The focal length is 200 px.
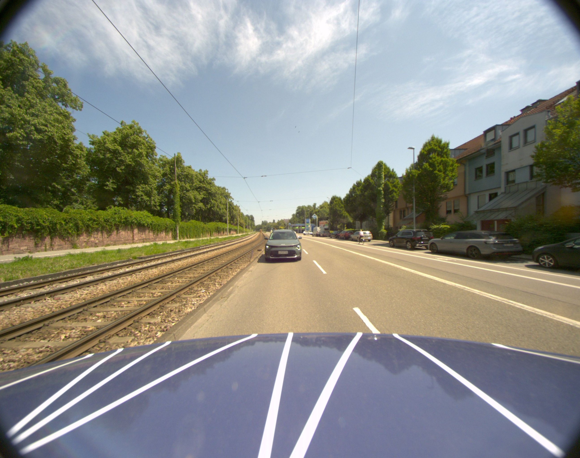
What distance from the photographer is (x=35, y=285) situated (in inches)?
252

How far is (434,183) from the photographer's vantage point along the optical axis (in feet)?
66.2

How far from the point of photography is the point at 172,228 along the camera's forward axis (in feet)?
93.0

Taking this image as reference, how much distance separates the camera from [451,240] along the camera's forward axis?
12.7 m

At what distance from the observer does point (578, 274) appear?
25.3 ft

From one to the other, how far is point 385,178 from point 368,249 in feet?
59.7

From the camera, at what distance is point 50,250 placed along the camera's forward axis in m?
13.8

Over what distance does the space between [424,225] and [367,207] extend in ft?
37.2

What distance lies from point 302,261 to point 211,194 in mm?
43963

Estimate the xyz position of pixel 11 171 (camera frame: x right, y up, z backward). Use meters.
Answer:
(-20.72, 4.43, -15.08)

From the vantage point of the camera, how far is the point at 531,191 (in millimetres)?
14329

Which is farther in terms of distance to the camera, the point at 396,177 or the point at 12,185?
the point at 396,177

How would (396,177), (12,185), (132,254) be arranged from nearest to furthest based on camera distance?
(132,254)
(12,185)
(396,177)

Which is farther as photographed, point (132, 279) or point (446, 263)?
point (446, 263)

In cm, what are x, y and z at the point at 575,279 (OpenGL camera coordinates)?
(1000, -169, -716)

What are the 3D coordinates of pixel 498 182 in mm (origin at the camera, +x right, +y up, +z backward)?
(17882, 4183, -17583)

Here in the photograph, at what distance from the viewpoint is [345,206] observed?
129 ft

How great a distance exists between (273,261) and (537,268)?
1161cm

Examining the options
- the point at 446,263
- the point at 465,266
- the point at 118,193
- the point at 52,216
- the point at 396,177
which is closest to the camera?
the point at 465,266

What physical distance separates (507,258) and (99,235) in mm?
28321

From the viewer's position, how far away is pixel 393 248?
19.3 meters

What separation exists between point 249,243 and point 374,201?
20151 mm

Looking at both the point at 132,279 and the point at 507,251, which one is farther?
the point at 507,251
